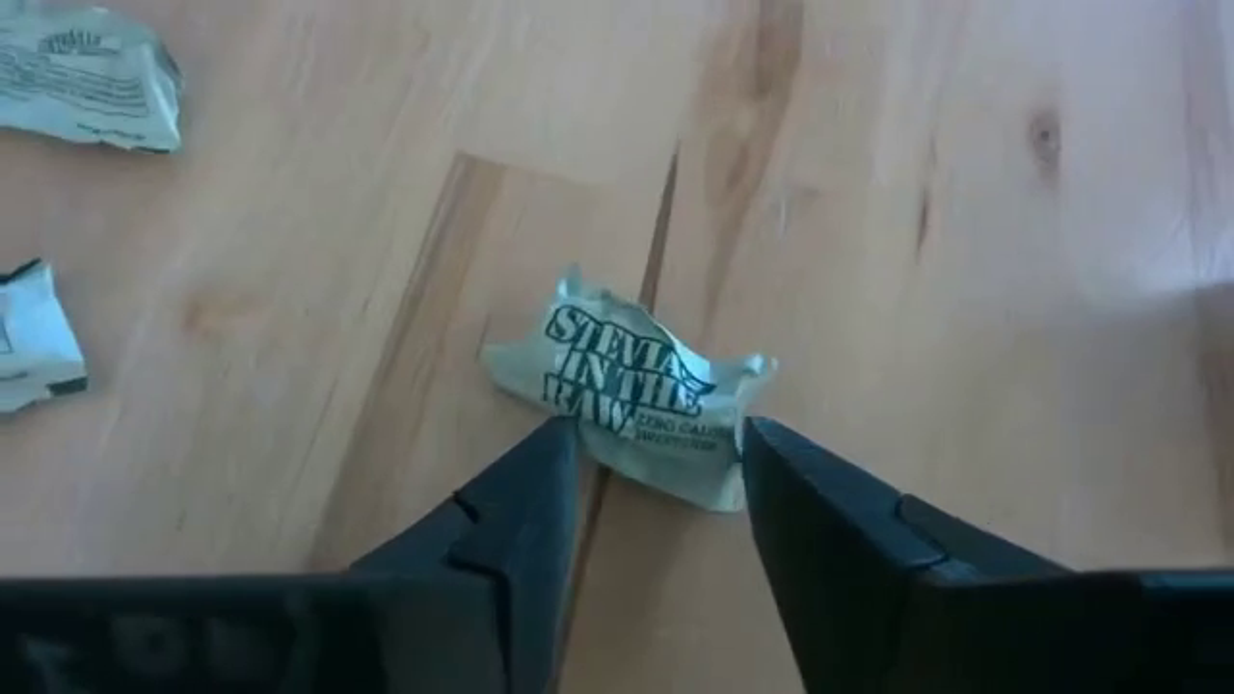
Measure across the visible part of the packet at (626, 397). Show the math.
Actual span ≈ 2.6 cm
Edge pixels: (597, 462), (661, 323)
Span in pixels = sqrt((661 - 597)^2 + (462 - 323)^2) = 153 px
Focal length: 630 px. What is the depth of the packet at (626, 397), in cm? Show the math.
Depth = focal length * actual span / span in pixels = 630 * 2.6 / 153 = 10.7 cm
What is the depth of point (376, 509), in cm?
10.6
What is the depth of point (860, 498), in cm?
7.3
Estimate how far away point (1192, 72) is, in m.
0.157
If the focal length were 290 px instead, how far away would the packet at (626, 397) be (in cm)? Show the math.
Depth = focal length * actual span / span in pixels = 290 * 2.6 / 153 = 4.9 cm
